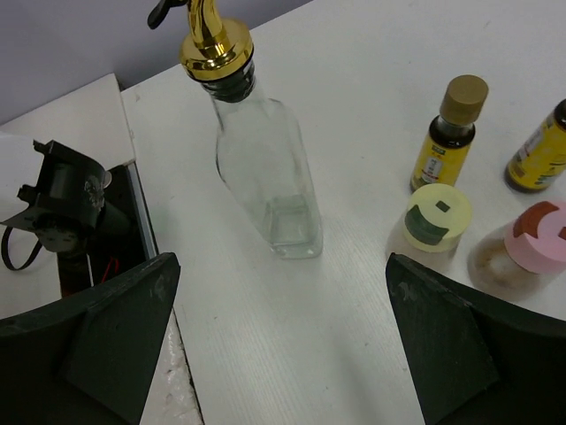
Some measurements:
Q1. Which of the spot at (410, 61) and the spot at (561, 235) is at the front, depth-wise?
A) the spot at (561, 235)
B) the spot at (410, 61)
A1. A

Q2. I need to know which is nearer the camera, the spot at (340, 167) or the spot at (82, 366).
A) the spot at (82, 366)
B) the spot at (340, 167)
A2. A

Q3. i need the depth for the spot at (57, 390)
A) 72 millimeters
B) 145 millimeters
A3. A

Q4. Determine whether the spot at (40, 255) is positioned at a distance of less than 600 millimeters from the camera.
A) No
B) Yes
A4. B

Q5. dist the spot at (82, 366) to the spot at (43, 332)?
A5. 17 millimeters

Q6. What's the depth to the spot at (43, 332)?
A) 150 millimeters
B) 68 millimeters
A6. B

